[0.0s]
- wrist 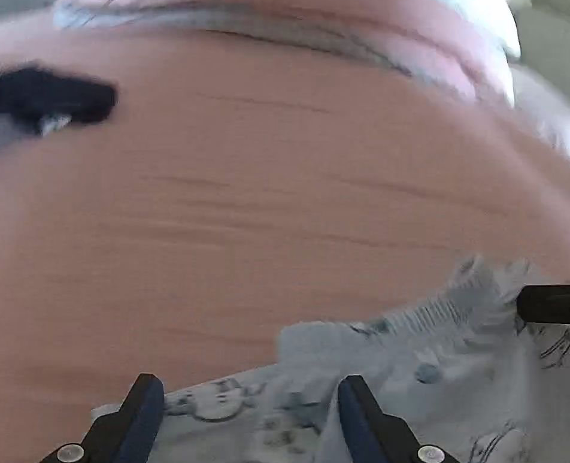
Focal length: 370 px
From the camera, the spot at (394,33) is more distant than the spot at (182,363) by 41.8 cm.
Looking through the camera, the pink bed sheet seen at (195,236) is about 20.1 cm away.
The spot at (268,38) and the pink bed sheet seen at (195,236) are 49.0 cm apart.
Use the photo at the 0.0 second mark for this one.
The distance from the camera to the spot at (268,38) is 56.2 cm.
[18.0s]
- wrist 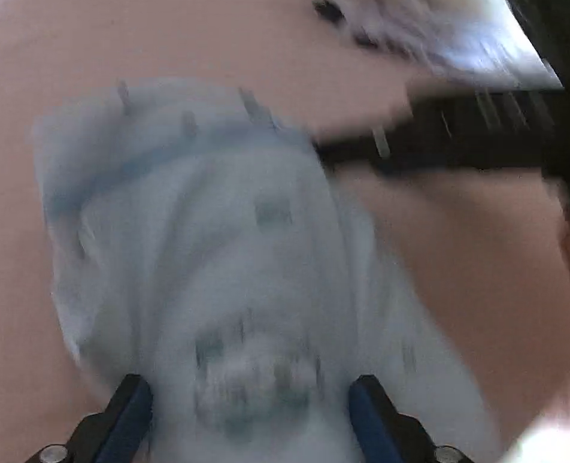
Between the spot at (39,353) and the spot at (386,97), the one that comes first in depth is the spot at (39,353).
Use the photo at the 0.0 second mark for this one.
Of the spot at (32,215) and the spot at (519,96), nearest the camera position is the spot at (32,215).
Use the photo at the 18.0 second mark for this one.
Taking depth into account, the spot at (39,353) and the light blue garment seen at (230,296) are 7.5 cm apart.
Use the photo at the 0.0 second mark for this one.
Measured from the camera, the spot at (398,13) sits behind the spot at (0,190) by 33.8 cm.
